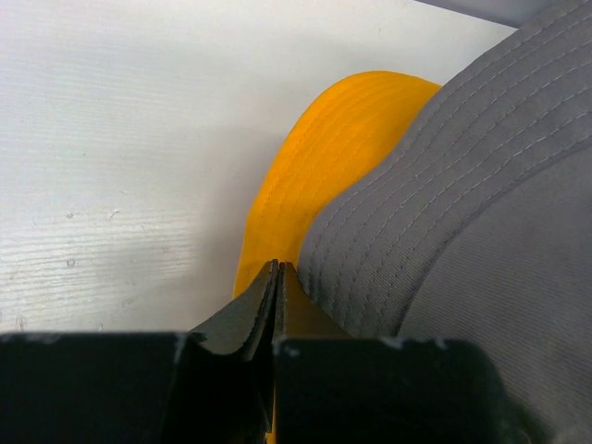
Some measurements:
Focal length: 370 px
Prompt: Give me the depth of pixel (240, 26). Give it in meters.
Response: 0.286 m.

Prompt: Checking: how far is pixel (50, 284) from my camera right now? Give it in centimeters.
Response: 21.7 cm.

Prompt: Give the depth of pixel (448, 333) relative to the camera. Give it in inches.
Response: 4.0 in.

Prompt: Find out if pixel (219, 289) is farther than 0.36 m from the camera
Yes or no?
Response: No.

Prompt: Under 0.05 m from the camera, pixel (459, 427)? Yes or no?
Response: Yes.

